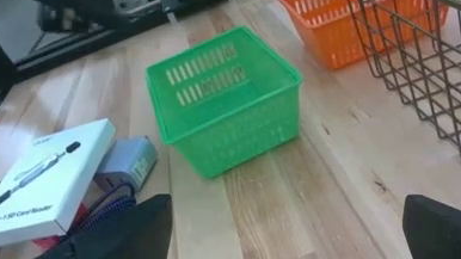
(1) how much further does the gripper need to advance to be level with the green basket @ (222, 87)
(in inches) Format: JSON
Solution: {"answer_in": 12.4}
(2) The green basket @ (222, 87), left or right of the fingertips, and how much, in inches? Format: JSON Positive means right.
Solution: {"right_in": -1.7}
